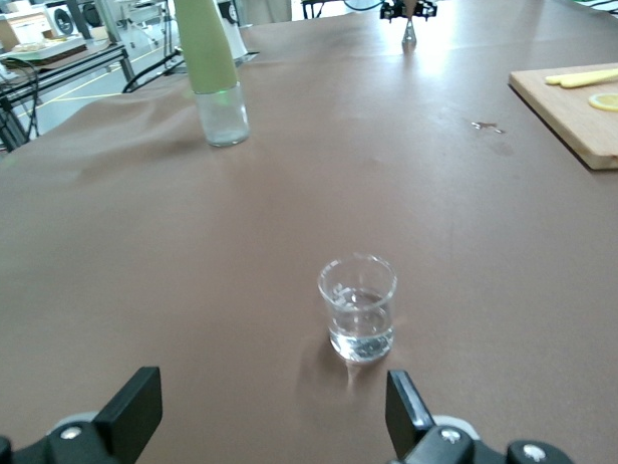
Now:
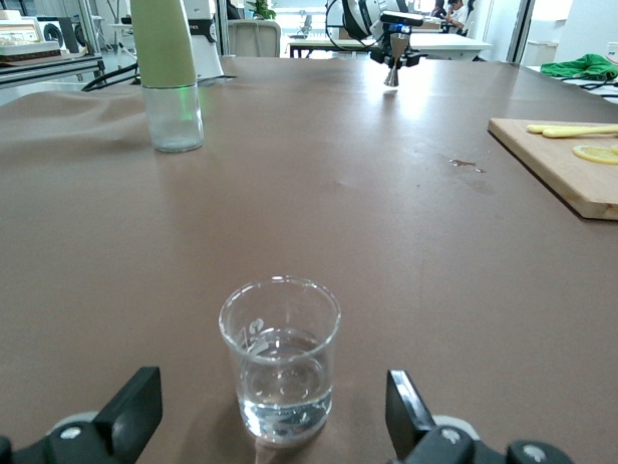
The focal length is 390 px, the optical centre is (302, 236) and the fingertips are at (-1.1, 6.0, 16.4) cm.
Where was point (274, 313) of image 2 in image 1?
[351, 278]
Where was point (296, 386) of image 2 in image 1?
[368, 325]
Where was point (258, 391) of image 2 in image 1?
[343, 329]
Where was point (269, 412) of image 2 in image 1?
[351, 342]
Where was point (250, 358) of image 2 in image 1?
[338, 307]
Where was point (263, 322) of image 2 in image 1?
[341, 285]
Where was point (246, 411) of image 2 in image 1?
[338, 340]
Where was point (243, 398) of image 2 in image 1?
[336, 332]
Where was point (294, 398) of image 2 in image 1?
[367, 333]
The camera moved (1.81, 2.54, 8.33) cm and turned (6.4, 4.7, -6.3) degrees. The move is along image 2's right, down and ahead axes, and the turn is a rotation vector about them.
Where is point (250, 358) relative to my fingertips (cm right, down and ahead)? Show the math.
Same point in image 1: (338, 307)
Lens distortion: small
Without the rotation = (338, 307) rotated by (-6.4, -4.7, 6.3) degrees = (296, 355)
Disparity in x = 296 - 250 = 46 px
Pixels from centre = 296 - 302 = -6 px
Depth = (focal length · move right - pixels from centre · move ahead) / disparity = (390 · 1.81 - (-6) · 8.33) / 46 = (705.9 - (-49.98)) / 46 = 755.88 / 46 = 16.4 cm
Right of the camera = (x - centre x) · depth / focal length = (250 - 302) · 16.4 / 390 = -2.2 cm
Down from the camera = (y - centre y) · depth / focal length = (358 - 236) · 16.4 / 390 = 5.1 cm
Offset = (right, down, depth) - fingertips = (-2.2, 5.1, 16.4) - (-1.1, 6.0, 16.4) = (-1.1, -0.9, 0.0) cm
Between the fingers? yes
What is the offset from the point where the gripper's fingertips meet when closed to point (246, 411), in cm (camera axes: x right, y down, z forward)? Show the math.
Same point in image 1: (338, 340)
Lens distortion: small
Without the rotation = (338, 340) rotated by (-6.4, -4.7, 6.3) degrees = (292, 390)
Disparity in x = 292 - 246 = 46 px
Pixels from centre = 292 - 302 = -10 px
Depth = (focal length · move right - pixels from centre · move ahead) / disparity = (390 · 1.81 - (-10) · 8.33) / 46 = (705.9 - (-83.3)) / 46 = 789.2 / 46 = 17.2 cm
Right of the camera = (x - centre x) · depth / focal length = (246 - 302) · 17.2 / 390 = -2.5 cm
Down from the camera = (y - centre y) · depth / focal length = (411 - 236) · 17.2 / 390 = 7.7 cm
Offset = (right, down, depth) - fingertips = (-2.5, 7.7, 17.2) - (-1.1, 6.0, 16.4) = (-1.4, 1.7, 0.8) cm
Between the fingers? no
